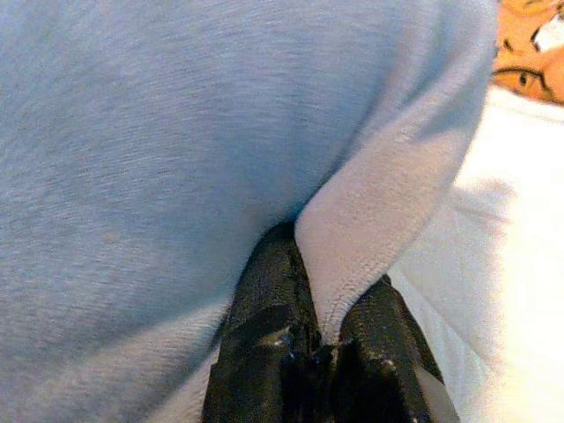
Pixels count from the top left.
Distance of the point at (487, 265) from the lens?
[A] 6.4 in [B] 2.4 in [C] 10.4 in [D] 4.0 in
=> C
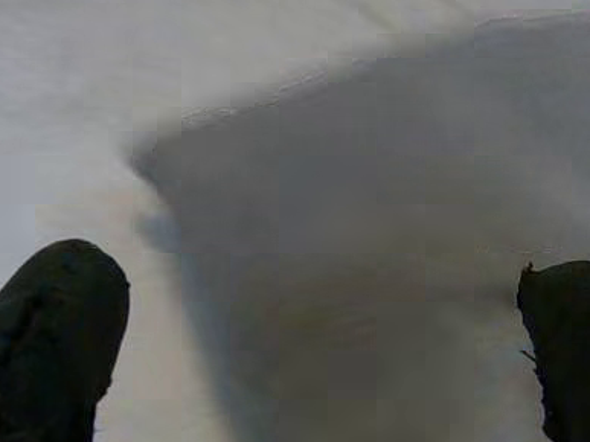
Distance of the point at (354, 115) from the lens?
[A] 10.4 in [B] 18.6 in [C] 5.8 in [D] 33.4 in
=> A
